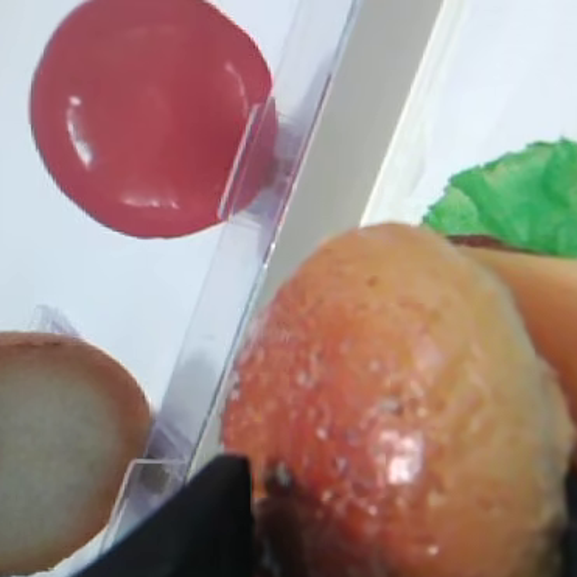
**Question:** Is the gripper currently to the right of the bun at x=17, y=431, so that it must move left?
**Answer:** Yes

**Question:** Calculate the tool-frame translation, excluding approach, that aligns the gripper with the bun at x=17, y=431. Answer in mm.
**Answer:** 124 millimeters left, 52 millimeters down

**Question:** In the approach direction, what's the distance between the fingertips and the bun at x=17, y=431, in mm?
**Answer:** 125 millimeters

